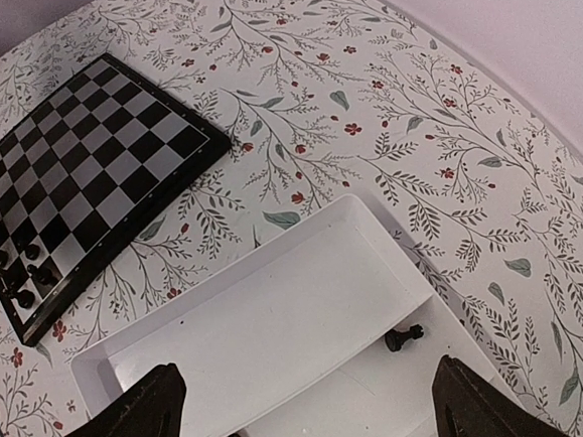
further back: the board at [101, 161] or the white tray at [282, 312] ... The board.
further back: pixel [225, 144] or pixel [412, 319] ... Pixel [225, 144].
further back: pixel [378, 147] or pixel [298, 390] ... Pixel [378, 147].
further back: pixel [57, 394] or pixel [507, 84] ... Pixel [507, 84].
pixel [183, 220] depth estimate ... 30.1 centimetres.
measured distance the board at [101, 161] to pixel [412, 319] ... 32.9 centimetres.
